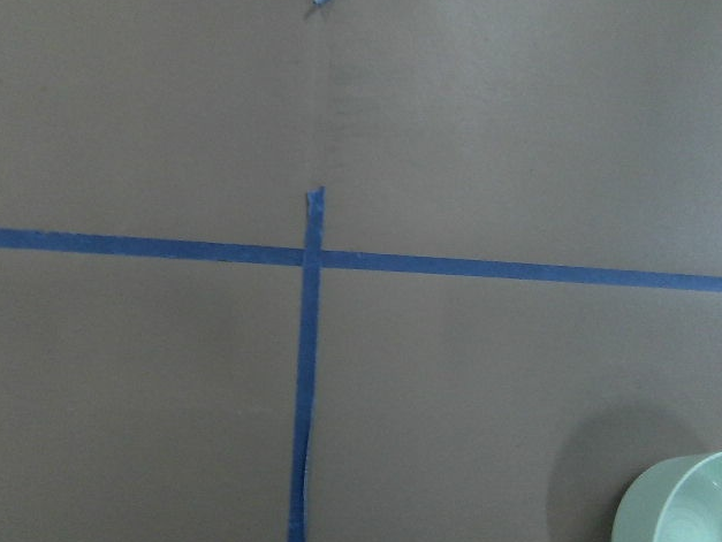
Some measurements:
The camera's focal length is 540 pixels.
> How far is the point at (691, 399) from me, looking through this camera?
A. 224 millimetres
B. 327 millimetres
B.
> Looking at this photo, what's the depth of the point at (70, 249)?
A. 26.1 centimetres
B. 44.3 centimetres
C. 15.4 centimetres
A.
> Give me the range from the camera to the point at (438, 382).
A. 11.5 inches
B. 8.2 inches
A.
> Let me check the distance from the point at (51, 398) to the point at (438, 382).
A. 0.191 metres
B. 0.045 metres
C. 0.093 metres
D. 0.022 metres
A.
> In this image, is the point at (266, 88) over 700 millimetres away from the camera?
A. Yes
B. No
B.
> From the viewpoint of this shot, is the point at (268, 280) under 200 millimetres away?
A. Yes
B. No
B.
